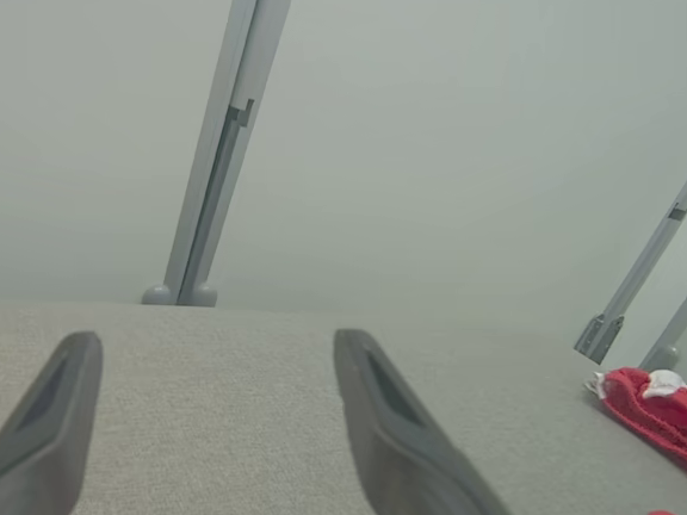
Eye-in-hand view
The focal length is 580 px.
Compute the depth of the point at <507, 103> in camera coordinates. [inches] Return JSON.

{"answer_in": 36.3}

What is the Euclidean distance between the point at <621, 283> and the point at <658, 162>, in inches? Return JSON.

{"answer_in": 9.9}

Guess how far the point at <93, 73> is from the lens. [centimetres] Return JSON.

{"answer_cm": 58.4}

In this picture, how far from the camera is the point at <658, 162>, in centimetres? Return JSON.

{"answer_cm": 116.5}

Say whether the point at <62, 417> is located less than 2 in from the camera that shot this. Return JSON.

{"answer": false}

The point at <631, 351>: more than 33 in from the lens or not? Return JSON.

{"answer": true}

